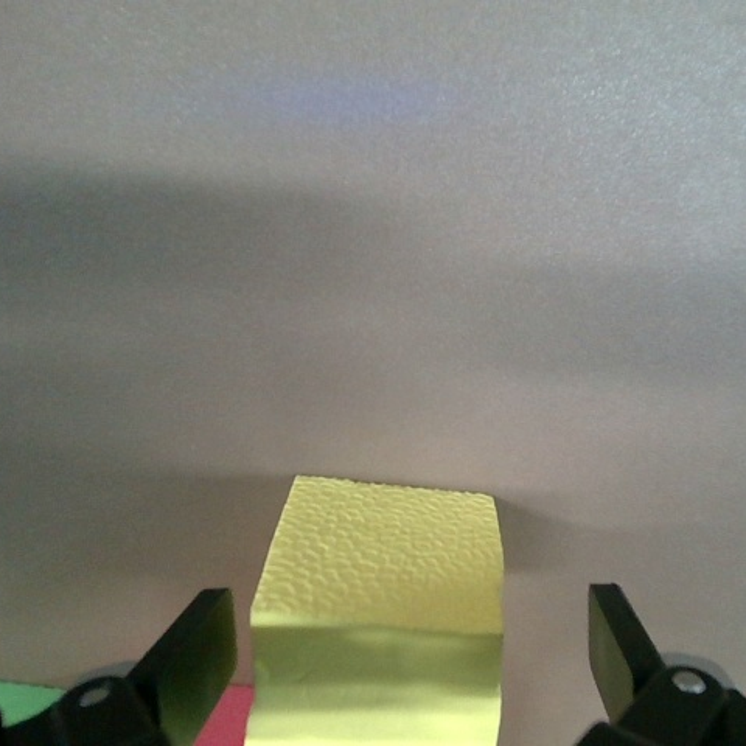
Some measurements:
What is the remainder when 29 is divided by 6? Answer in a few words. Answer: The remainder is 5
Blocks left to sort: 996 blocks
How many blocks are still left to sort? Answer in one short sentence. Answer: There are 996 blocks left to sort.
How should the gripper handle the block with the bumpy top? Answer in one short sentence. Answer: Center the jaws around it and close them gently so it isn't squashed.
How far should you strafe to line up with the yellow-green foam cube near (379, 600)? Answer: 0.2 inches left
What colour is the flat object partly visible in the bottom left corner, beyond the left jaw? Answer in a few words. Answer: Light green
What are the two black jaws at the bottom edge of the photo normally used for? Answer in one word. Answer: Gripping
